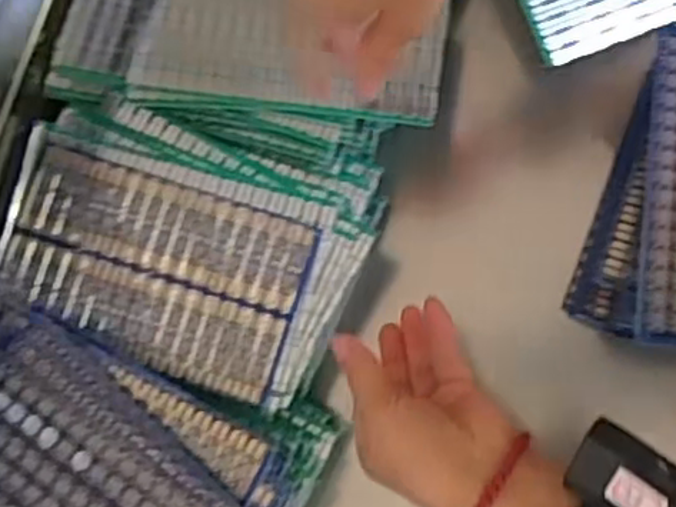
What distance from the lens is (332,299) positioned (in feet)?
1.752

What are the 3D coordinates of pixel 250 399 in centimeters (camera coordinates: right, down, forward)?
(-4.9, 8.7, 53.3)

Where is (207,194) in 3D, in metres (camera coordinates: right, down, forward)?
(-0.077, -0.037, 0.548)

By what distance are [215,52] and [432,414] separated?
0.279 meters

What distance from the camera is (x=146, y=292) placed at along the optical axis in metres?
0.548

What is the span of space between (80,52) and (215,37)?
8.5cm

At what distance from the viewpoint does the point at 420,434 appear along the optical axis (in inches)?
16.63

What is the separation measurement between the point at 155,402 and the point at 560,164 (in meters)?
0.416

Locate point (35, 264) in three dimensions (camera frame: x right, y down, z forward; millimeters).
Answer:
(-181, 6, 562)

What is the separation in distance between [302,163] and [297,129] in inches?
0.96

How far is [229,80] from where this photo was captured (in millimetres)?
558

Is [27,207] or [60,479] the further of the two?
[27,207]

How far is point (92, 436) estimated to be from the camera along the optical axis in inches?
19.83

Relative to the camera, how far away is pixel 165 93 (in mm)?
556

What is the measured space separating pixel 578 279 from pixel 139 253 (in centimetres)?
28.5

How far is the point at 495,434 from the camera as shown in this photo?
0.426 metres

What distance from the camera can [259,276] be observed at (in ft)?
1.760

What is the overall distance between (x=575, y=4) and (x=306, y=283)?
0.264 meters

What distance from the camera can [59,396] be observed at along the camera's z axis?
1.679 feet
